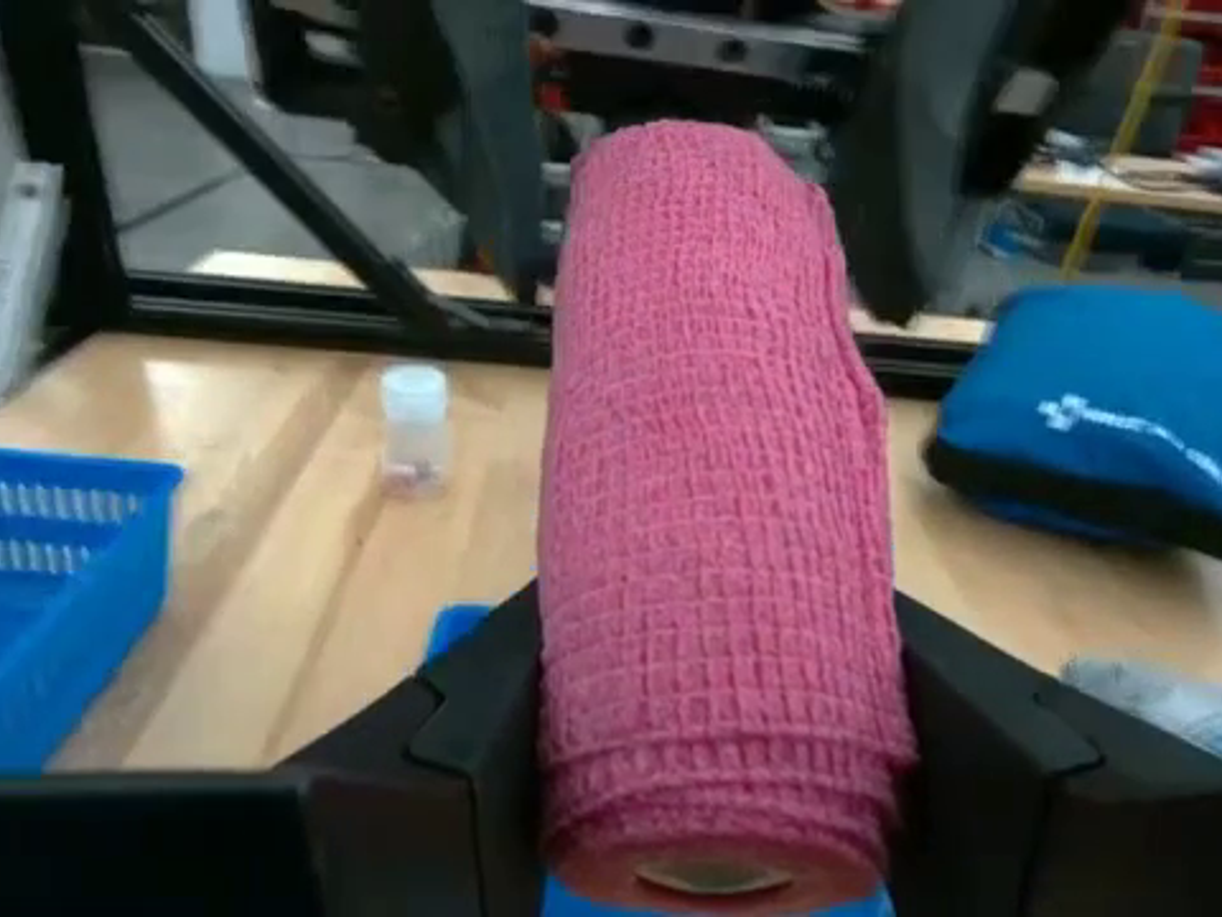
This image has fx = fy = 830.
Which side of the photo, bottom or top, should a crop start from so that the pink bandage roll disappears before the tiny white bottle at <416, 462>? bottom
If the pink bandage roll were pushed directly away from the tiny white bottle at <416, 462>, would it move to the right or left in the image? right
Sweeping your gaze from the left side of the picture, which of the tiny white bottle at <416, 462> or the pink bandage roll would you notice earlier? the tiny white bottle
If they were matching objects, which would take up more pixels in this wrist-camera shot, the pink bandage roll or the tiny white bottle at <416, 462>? the pink bandage roll
